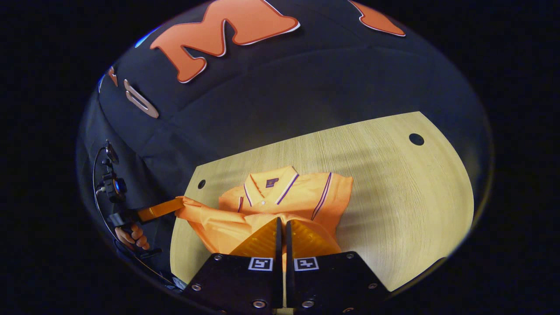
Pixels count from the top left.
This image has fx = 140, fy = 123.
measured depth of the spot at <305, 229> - 11.2 cm
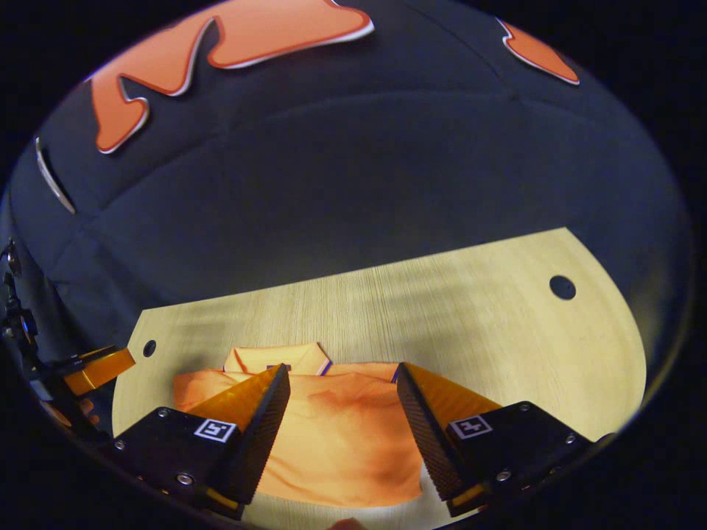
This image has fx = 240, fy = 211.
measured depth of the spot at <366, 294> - 36.1 cm
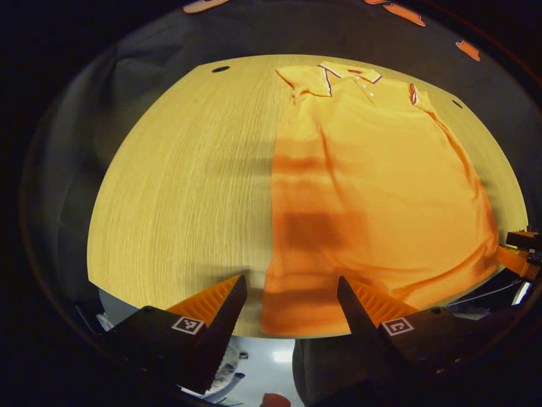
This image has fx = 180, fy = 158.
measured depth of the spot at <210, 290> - 11.8 cm
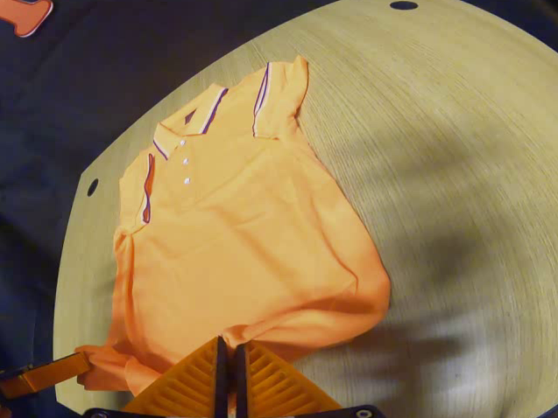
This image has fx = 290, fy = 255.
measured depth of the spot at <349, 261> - 20.9 cm
